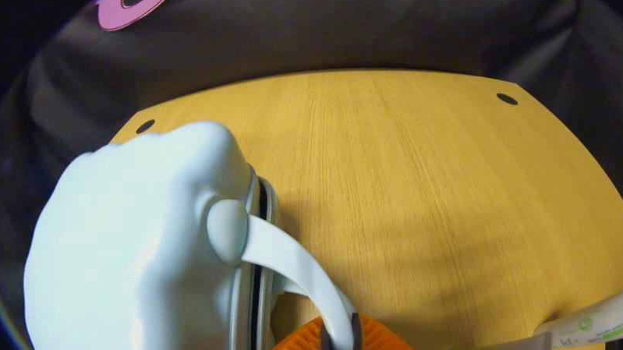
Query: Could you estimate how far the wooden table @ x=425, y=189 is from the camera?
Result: about 24.7cm
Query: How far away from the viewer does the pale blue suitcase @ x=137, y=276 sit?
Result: about 8.9cm
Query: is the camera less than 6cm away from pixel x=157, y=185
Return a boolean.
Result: false
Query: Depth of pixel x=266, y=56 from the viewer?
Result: about 50.4cm
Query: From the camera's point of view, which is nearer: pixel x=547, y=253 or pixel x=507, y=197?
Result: pixel x=547, y=253
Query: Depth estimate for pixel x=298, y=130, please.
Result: about 35.0cm
